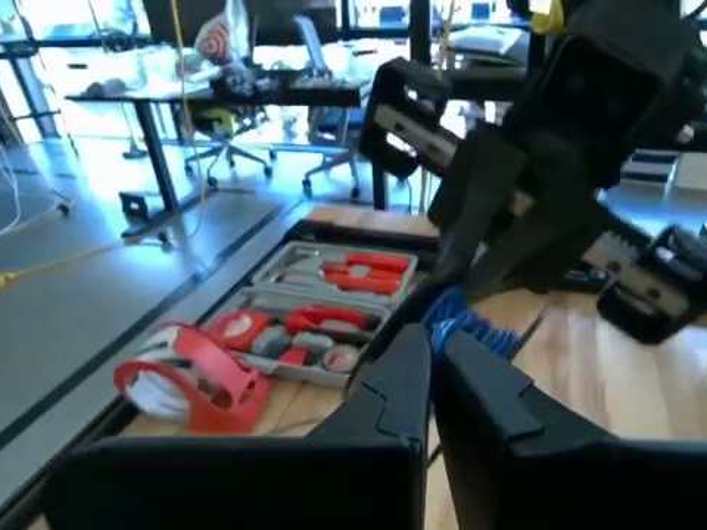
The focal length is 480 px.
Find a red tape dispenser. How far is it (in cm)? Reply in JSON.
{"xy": [184, 382], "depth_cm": 42.0}
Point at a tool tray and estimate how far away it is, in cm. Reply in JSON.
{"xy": [305, 281], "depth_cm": 63.5}
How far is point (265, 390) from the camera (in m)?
0.473
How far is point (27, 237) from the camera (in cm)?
279.1
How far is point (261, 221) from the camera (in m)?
2.860
